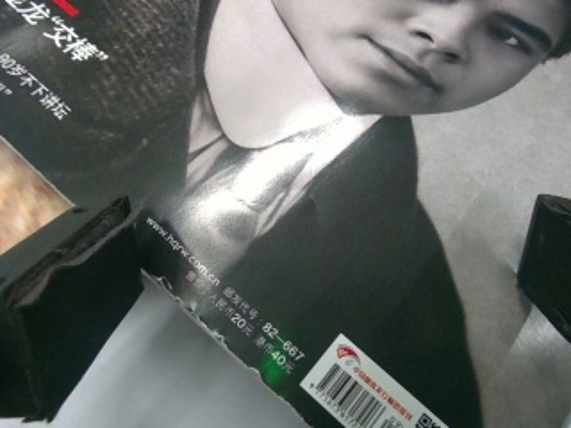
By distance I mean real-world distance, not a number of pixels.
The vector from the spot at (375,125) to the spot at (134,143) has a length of 5.9cm.
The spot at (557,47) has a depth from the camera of 11.2cm.
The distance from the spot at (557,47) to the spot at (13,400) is 15.6cm.
